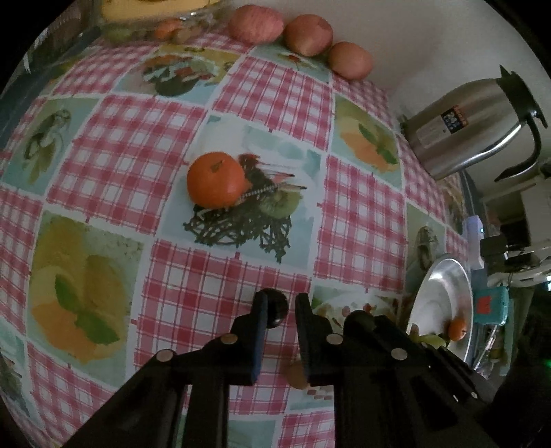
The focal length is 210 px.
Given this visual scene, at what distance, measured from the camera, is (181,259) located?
0.135 m

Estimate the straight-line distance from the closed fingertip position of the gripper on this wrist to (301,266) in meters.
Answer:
0.042

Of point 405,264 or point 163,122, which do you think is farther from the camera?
point 405,264

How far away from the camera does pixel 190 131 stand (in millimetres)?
151

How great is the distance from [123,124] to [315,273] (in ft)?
0.710

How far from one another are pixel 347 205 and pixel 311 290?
0.088 metres

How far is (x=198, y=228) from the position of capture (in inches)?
5.61

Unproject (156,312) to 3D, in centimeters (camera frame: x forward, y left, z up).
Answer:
(12.1, 8.3, -4.8)

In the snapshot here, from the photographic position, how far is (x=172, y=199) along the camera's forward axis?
139mm

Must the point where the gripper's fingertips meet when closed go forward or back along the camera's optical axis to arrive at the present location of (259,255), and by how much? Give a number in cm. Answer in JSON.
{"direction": "forward", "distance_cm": 2.4}

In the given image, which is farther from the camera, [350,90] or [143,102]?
[350,90]

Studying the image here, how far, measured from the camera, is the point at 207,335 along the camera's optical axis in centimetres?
13.1

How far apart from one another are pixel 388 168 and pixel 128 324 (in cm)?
31.1

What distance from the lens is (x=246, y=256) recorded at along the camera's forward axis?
0.151m

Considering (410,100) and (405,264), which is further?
(410,100)

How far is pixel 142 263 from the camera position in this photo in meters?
0.124

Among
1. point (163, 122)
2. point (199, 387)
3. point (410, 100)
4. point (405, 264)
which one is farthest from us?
point (410, 100)

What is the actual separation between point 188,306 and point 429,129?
389 millimetres

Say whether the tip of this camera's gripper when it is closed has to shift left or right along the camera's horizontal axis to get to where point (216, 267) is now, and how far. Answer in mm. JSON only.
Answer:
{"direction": "left", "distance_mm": 43}

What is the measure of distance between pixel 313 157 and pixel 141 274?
178 millimetres

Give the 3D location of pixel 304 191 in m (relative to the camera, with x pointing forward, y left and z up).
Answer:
(0.179, -0.022, 0.044)

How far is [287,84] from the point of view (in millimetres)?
198

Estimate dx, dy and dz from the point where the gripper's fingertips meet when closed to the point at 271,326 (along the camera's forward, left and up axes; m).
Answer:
(0.005, 0.005, -0.022)

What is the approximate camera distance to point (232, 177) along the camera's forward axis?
5.02 inches

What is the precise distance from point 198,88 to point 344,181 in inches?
6.98

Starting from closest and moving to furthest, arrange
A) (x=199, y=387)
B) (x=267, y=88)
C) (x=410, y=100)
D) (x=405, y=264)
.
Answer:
(x=199, y=387) → (x=267, y=88) → (x=405, y=264) → (x=410, y=100)

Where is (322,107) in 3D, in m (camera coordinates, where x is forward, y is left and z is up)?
(0.208, -0.051, 0.158)
